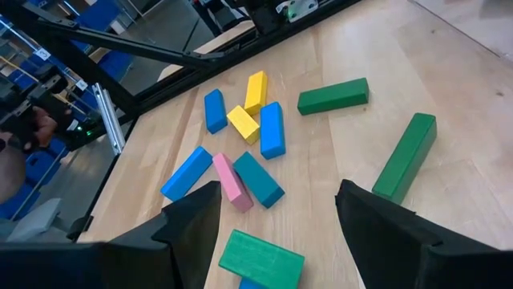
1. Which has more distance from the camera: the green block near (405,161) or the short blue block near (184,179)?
short blue block
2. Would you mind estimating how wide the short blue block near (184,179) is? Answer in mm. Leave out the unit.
26
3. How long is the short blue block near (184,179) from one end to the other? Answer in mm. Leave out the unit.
73
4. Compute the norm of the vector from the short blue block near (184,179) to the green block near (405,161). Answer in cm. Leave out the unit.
24.4
